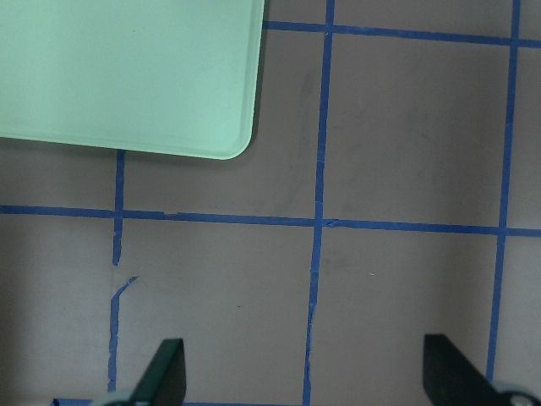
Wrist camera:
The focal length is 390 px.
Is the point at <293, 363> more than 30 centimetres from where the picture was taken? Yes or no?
Yes.
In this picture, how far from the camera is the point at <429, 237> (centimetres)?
Approximately 49.4 centimetres.
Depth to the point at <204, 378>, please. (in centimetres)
Approximately 48.2 centimetres.
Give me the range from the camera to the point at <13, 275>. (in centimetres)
Approximately 46.8 centimetres.
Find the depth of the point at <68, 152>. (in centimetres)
Approximately 46.9 centimetres.
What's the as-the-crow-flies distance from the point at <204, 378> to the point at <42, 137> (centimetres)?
Approximately 35.0 centimetres.
